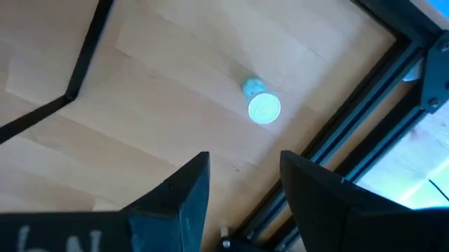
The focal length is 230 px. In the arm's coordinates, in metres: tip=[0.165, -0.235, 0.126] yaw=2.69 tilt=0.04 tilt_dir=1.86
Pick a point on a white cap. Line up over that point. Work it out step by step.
White cap: at (264, 107)
Going straight down, the gripper lands at: (229, 91)
Offset right in the image ~ 0.023 m
Offset up in the image ~ 0.002 m
Image right, in the arm's axes = (cos(yaw), sin(yaw)) = (cos(2.69), sin(2.69)) = (-0.900, 0.436)
Image up, in the arm's axes = (-sin(yaw), cos(yaw)) = (-0.436, -0.900)
Move = offset right * image right + offset up * image up = 0.023 * (-0.900, 0.436) + 0.002 * (-0.436, -0.900) = (-0.022, 0.008) m
Target = tip + move = (0.165, -0.235) + (-0.022, 0.008) = (0.143, -0.227) m
Distance to move = sqrt((-0.022)**2 + 0.008**2) = 0.023 m
Lined up before moving (within 0.02 m)? 0.023 >= 0.02, so no
